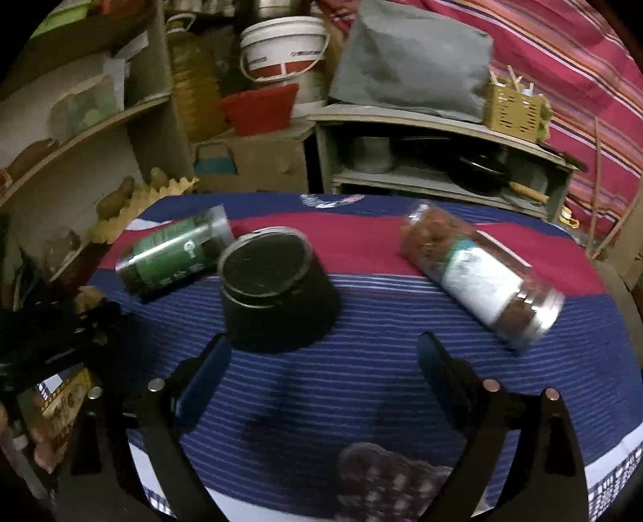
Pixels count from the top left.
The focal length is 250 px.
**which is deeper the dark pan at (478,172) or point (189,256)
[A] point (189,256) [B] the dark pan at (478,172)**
B

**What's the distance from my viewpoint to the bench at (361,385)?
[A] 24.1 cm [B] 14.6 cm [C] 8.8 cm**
B

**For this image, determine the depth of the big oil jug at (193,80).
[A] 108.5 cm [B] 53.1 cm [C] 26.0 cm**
B

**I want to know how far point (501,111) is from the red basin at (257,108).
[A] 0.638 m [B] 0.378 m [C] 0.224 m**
A

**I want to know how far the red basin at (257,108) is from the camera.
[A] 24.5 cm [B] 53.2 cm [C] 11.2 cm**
B

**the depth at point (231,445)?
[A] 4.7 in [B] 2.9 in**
A

